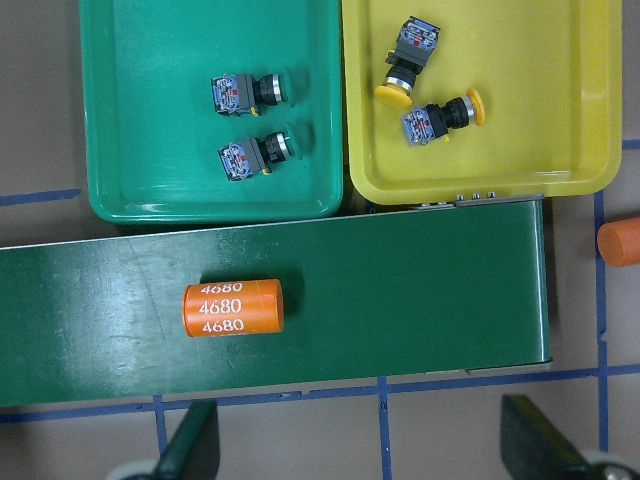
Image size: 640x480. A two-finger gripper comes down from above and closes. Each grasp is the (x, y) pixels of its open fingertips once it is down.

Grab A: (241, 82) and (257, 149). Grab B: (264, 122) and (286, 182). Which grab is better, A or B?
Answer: B

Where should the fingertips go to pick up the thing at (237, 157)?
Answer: [[253, 129], [273, 184]]

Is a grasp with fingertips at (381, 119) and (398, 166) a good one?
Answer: No

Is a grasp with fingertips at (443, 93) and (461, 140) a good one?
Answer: Yes

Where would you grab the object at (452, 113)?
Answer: [[430, 94], [447, 146]]

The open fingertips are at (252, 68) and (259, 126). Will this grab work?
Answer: Yes

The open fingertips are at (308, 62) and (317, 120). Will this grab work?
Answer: No

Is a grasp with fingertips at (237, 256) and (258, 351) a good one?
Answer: Yes

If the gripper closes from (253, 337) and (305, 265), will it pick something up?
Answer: No

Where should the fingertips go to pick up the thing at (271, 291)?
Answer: [[234, 268], [239, 340]]

